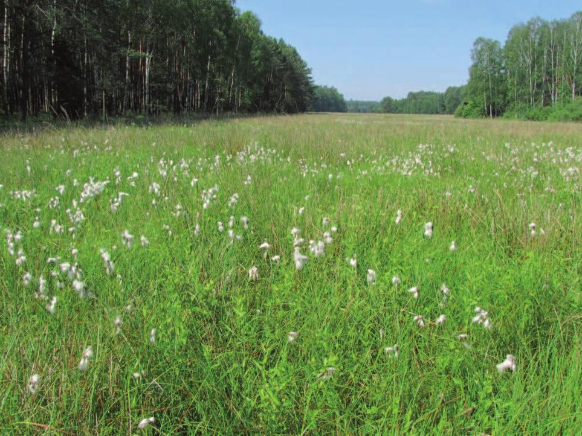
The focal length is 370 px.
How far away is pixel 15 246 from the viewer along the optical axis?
8.86 ft

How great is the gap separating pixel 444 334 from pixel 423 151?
234 inches

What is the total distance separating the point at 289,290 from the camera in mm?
2158

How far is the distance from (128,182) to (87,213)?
123 cm

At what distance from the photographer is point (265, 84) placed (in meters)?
63.1

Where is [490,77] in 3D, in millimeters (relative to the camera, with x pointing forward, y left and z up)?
(65893, -35253, 24831)

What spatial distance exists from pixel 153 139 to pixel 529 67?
67.7 m

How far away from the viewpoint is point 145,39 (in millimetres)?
29842

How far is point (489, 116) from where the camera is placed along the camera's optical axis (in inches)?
2609

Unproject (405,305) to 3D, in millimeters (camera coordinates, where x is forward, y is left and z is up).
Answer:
(2039, -624, -477)

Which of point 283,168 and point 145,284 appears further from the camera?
point 283,168

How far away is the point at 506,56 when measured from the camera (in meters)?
63.8

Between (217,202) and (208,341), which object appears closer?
(208,341)

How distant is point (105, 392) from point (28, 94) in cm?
3000

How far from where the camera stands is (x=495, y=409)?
1324 mm

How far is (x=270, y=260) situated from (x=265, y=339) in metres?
0.86

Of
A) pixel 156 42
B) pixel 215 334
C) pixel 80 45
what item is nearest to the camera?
pixel 215 334

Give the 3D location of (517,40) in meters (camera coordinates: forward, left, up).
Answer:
(58.98, -35.87, 28.17)

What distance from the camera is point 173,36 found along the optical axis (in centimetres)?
3592

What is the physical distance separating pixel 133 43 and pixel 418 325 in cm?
3518

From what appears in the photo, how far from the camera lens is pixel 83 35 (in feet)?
54.7

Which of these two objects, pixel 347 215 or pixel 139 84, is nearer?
pixel 347 215

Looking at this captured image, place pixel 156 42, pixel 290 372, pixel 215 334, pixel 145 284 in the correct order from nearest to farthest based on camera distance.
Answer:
pixel 290 372 < pixel 215 334 < pixel 145 284 < pixel 156 42
